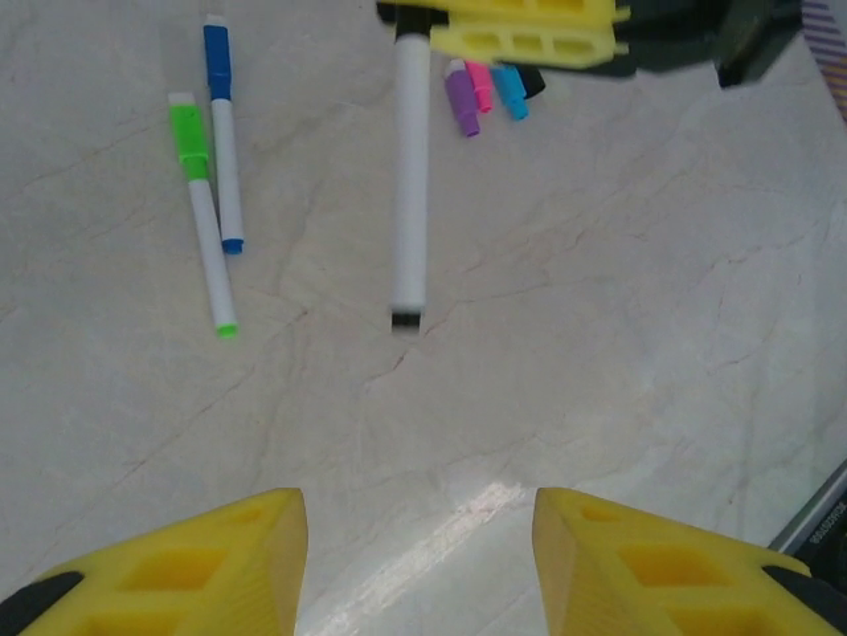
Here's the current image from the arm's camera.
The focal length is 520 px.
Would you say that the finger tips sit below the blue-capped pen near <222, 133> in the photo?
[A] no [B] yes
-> B
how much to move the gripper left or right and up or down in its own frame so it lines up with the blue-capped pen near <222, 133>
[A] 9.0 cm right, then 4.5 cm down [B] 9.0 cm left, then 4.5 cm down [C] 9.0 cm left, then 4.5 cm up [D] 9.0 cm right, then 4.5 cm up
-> C
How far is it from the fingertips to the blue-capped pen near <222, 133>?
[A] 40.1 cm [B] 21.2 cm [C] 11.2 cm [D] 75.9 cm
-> B
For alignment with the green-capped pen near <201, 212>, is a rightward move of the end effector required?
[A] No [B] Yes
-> A
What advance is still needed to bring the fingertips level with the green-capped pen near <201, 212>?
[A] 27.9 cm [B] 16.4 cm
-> B
